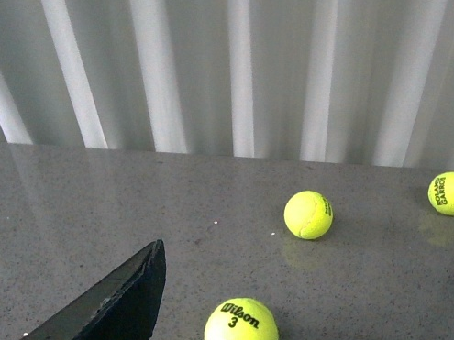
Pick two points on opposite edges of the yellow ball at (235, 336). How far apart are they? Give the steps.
Physical span ≈ 6.8 cm
Edges: (204, 336), (278, 336)
Apparent span = 278 − 204 = 74 px
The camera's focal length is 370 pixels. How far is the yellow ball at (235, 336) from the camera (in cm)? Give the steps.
Depth = focal length × physical span ÷ apparent span = 370 × 6.8 ÷ 74 = 34.0 cm
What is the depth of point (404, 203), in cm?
61.6
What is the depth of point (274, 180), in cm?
66.0
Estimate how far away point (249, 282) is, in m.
0.45
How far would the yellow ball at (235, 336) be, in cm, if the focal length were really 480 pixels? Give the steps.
Depth = focal length × physical span ÷ apparent span = 480 × 6.8 ÷ 74 = 44.1 cm
